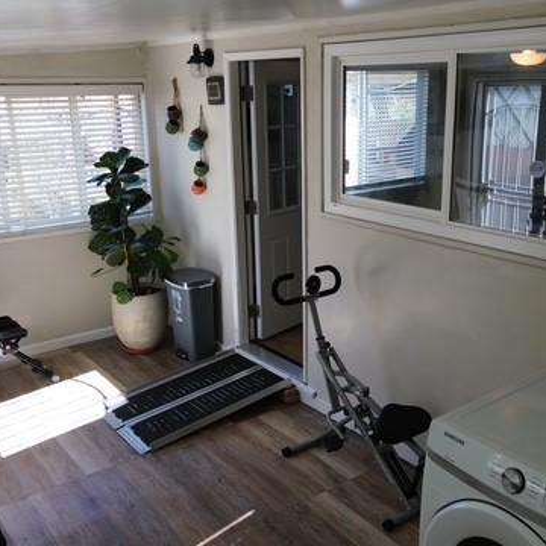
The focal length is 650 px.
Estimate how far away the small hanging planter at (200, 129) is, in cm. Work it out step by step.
Edges: (203, 107), (189, 148)
True size: about 30.8 cm
Size in the image = sqrt((203 - 189)^2 + (148 - 107)^2) = 43 px
Distance from the camera = focal length * true size / size in the image = 650 * 30.8 / 43 = 465.6 cm
